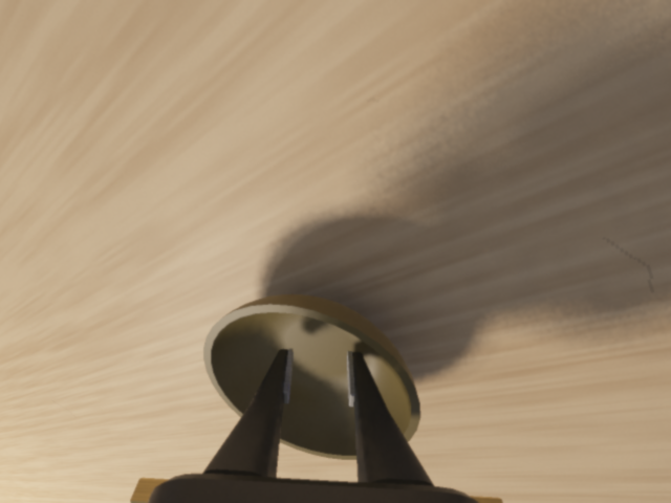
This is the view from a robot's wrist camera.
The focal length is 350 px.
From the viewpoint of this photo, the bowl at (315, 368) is 0.151 m away.
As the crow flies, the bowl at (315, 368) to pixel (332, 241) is 0.063 m.
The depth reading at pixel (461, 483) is 0.175 m.
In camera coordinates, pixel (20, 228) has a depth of 0.157 m.
